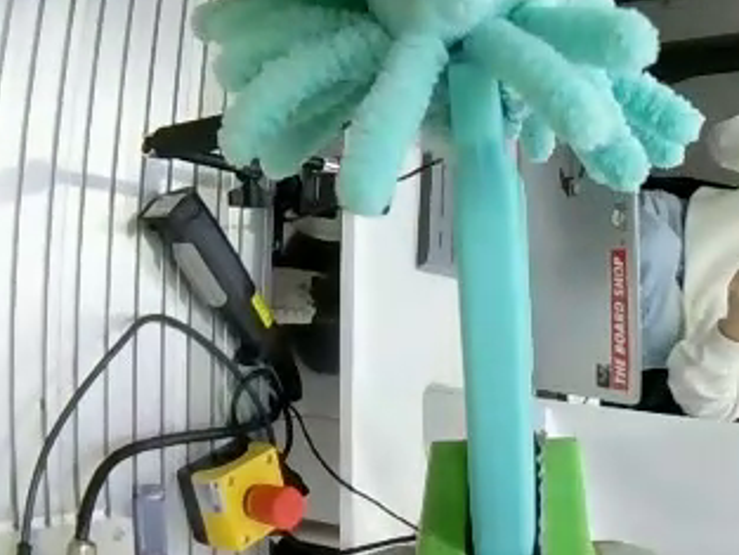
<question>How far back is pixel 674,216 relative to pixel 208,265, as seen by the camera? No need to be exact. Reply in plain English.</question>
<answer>Just about 862 millimetres.</answer>
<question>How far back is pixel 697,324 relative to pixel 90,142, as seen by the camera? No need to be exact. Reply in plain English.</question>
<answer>Just about 868 millimetres.</answer>
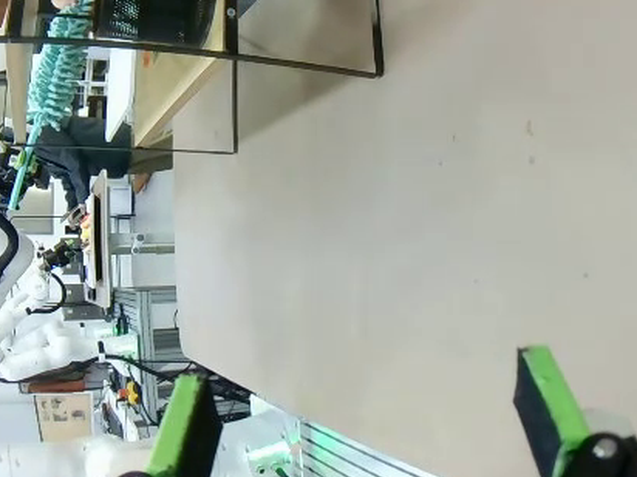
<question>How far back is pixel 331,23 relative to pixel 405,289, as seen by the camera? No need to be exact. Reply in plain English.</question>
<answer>Just about 100 millimetres.</answer>
